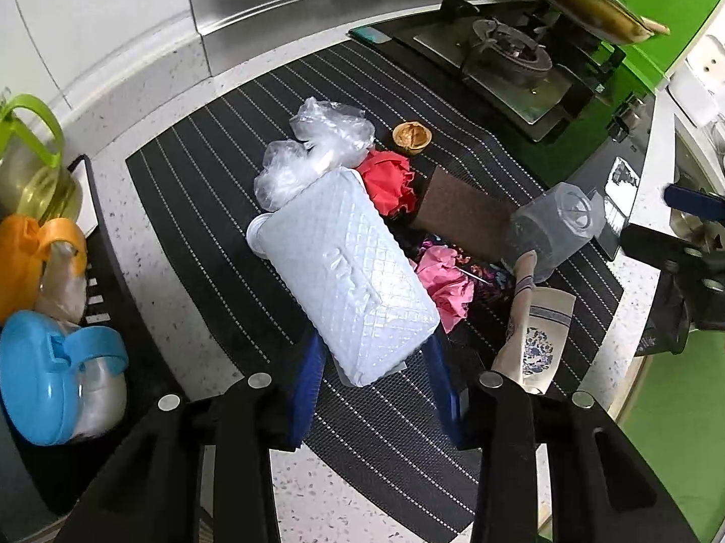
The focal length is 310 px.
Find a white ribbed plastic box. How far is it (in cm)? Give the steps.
Pixel: (330, 246)
Endpoints: (295, 197), (406, 357)
Size in the image = √((406 - 295)² + (357 - 197)²) = 195 px
Real size ≈ 6.2 cm
Depth = focal length · real size / size in the image = 310 · 6.2 / 195 = 9.9 cm
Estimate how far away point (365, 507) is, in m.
0.155
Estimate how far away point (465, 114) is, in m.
0.298
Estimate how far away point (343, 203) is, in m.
0.095
